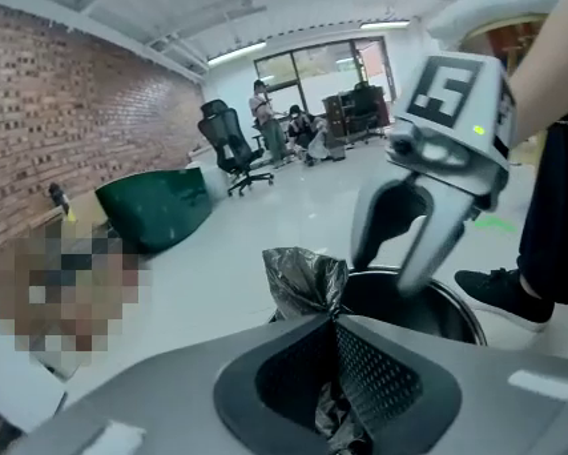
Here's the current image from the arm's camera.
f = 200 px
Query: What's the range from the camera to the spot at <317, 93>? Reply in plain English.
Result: It's about 4.46 m away.
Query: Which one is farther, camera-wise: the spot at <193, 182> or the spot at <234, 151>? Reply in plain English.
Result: The spot at <234, 151> is more distant.
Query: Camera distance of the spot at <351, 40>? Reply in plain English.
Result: Roughly 3.80 m from the viewpoint.
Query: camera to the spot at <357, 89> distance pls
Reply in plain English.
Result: 3.27 m or so.
